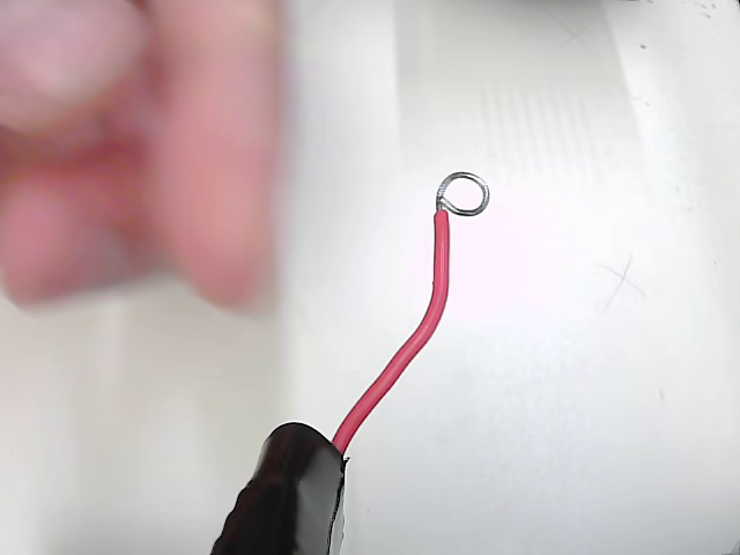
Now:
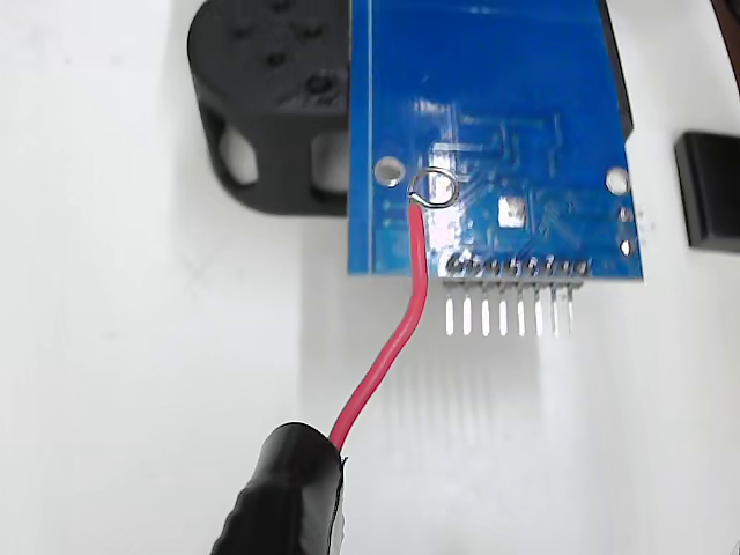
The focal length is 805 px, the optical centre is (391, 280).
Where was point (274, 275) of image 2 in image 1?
[382, 28]
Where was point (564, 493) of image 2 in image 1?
[673, 203]
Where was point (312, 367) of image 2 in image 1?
[420, 92]
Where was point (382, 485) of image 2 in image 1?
[493, 187]
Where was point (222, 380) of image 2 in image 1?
[332, 106]
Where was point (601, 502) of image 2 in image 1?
[710, 215]
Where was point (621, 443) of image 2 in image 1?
[719, 166]
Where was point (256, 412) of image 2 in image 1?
[365, 129]
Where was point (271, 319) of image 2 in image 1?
[379, 59]
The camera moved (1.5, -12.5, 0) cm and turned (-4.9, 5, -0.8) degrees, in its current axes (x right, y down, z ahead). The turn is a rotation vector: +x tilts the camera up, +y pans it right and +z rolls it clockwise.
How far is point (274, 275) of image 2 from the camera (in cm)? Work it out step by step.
Match in image 1: (382, 28)
Lens distortion: too large to triangulate
Depth by eye ≈ 29.5 cm
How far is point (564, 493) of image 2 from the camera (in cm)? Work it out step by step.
Match in image 1: (673, 203)
Lens distortion: too large to triangulate
Depth by eye ≈ 27.1 cm
